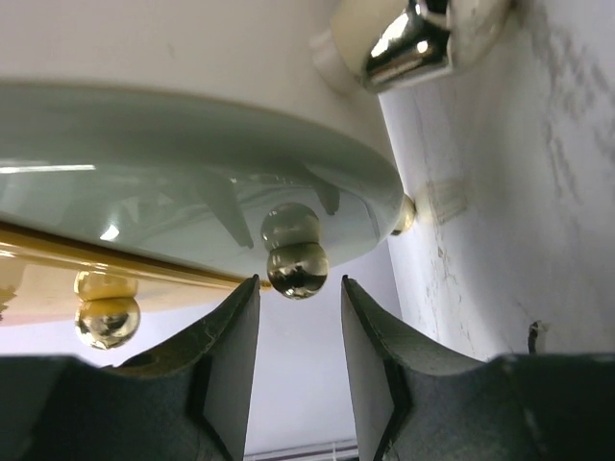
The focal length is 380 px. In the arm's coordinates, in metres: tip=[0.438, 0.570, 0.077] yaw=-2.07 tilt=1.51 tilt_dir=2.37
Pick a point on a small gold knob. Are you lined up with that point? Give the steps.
Small gold knob: at (106, 322)
Going straight down, the gripper lands at: (300, 283)
Offset right in the picture ≈ -0.006 m
Offset up in the picture ≈ 0.011 m (as if seen from straight overhead; perspective puts the point's pixel below the landing spot)
Picture right, in the arm's axes = (cos(yaw), sin(yaw)) = (cos(-2.07), sin(-2.07)) = (-0.479, -0.878)
Picture up, in the arm's axes = (-sin(yaw), cos(yaw)) = (0.878, -0.479)
Move = offset right · picture right + offset up · picture up = -0.006 · (-0.479, -0.878) + 0.011 · (0.878, -0.479) = (0.013, 0.000) m
Target = tip + move = (0.438, 0.570) + (0.013, 0.000) = (0.451, 0.570) m
Distance to move = √(0.013² + 0.000²) = 0.013 m
Lined up (within 0.02 m)? 0.013 < 0.02, so yes
